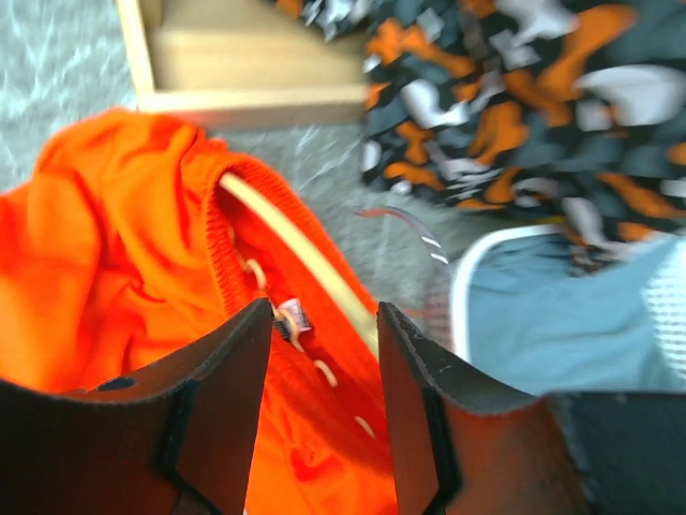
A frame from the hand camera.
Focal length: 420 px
Operator: Tell me the distance from the camera to the point at x=364, y=193. (Unit: cm) Leave out the unit.
Robot: 43.6
Operator: Tell me the distance from the camera to the point at x=224, y=146. (Unit: cm) Leave out the unit.
Robot: 37.4
Operator: Tell me the distance from the camera to the point at x=459, y=53. (Unit: cm) Leave out the unit.
Robot: 35.4
